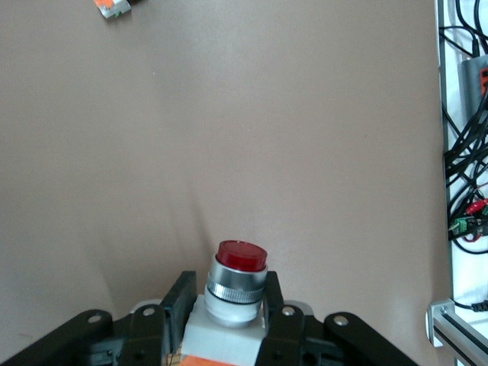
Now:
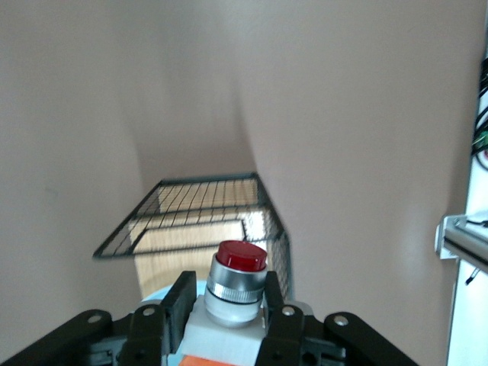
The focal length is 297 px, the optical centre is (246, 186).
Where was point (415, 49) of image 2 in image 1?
[375, 152]
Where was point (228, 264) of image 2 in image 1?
moved
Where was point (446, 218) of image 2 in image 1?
[433, 307]
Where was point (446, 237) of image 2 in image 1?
[436, 327]
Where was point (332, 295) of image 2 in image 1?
out of view
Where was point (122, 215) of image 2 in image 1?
hidden
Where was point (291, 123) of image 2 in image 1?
[260, 239]
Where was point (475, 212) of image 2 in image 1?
[463, 293]
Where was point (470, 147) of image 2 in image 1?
[446, 234]
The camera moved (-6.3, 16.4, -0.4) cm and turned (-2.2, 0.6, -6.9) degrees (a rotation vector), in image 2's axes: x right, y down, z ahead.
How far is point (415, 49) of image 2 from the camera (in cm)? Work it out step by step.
Same point in image 1: (375, 152)
Lens distortion: small
Without the rotation = (375, 152) rotated by (2.2, -0.6, 6.9) degrees = (376, 156)
Disparity in y = 156 - 49 = 107 px
Pixels from centre = 156 - 186 = -30 px
Depth = (focal length * move down - pixels from centre * move ahead) / disparity = (297 * 16.4 - (-30) * (-0.4)) / 107 = (4870.8 - 12) / 107 = 4858.8 / 107 = 45.4 cm
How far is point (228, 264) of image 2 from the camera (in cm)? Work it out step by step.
Same point in image 1: it moved, so can't triangulate
Estimated depth ~ 13.2 cm
